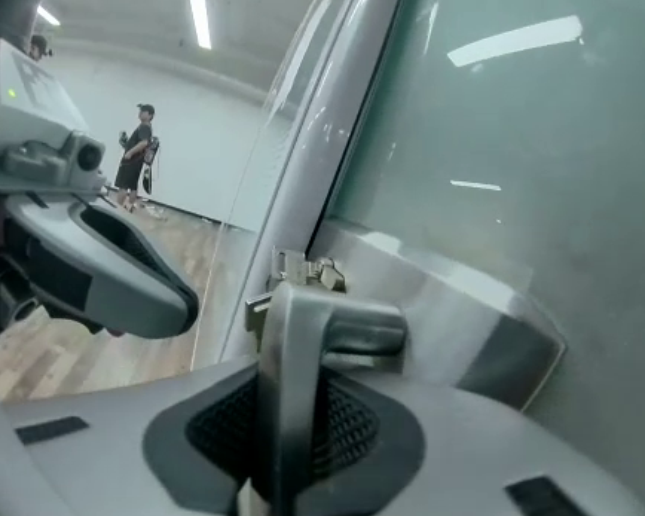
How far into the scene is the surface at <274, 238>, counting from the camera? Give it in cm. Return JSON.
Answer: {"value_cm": 21.2}
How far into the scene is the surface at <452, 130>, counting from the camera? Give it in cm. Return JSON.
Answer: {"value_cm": 12.2}
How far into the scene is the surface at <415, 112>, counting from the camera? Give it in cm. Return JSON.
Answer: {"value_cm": 15.0}
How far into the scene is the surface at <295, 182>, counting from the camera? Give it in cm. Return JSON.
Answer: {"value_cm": 20.1}
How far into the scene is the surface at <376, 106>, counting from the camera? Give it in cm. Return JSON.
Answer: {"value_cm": 18.8}
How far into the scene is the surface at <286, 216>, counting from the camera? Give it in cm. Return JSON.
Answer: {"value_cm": 20.7}
